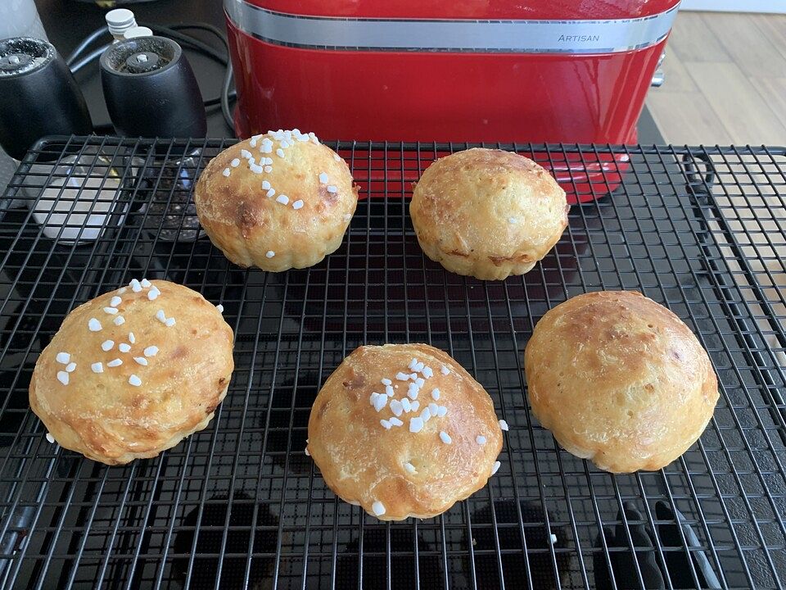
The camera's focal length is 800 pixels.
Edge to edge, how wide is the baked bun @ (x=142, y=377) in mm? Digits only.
81
